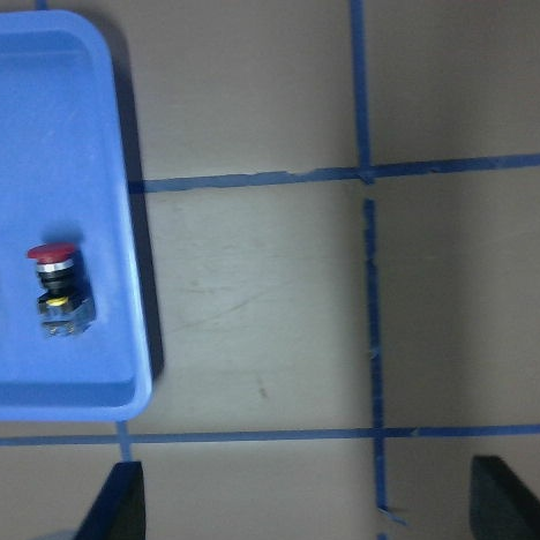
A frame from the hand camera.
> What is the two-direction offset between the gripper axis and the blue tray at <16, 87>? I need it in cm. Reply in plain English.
It's 20.3 centimetres left and 17.9 centimetres up.
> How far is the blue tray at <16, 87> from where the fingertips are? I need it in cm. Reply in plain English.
About 38.6 centimetres from the blue tray at <16, 87>.
